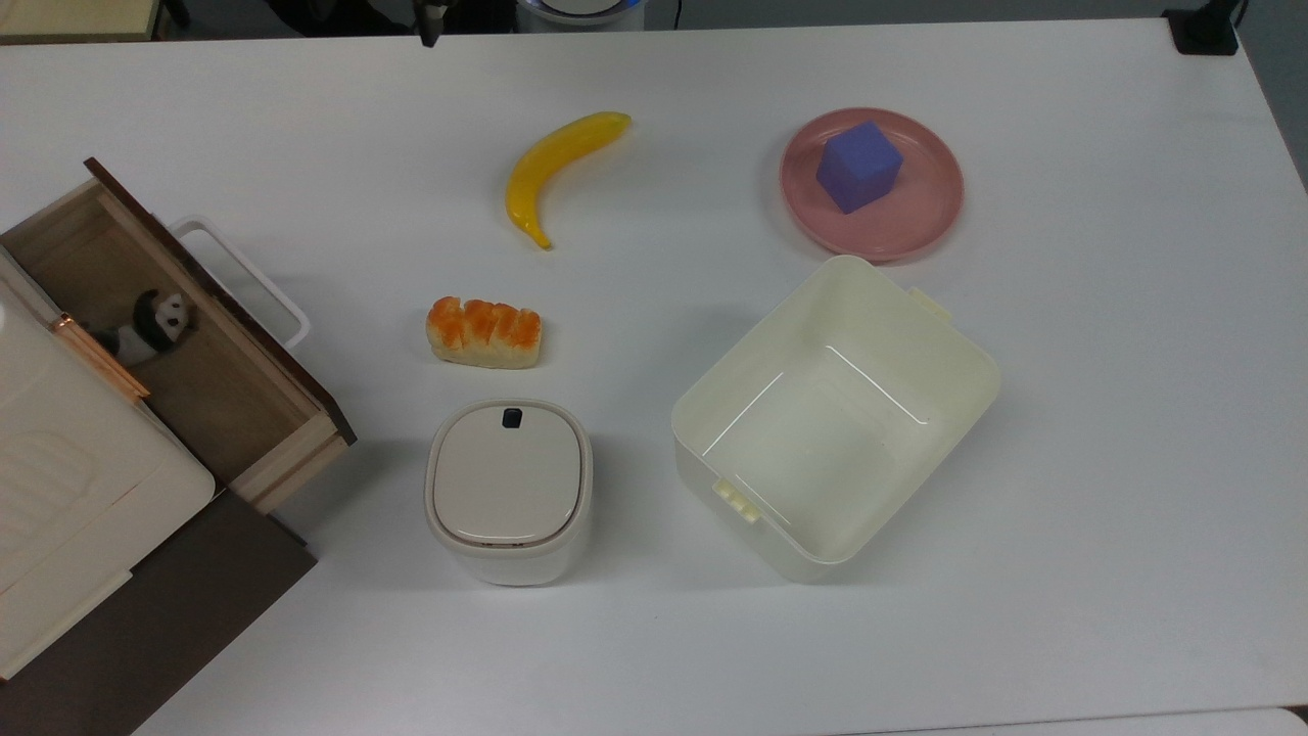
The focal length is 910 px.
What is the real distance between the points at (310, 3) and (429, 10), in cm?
9.2
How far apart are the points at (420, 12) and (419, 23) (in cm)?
1.0
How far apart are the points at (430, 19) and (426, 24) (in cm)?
0.4
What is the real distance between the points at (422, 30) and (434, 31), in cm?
0.8
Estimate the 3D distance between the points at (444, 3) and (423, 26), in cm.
3.5
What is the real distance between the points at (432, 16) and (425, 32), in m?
0.014
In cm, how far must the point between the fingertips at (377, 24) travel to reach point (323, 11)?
3.9
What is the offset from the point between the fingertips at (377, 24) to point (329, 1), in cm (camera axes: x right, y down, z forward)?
-3.5, -1.7, 0.3
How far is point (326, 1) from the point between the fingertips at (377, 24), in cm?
3.9
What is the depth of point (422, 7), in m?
0.595
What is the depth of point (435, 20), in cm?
60.9
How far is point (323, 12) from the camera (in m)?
0.640
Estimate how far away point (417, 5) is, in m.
0.593
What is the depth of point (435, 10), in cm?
60.5
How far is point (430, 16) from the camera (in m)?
0.608
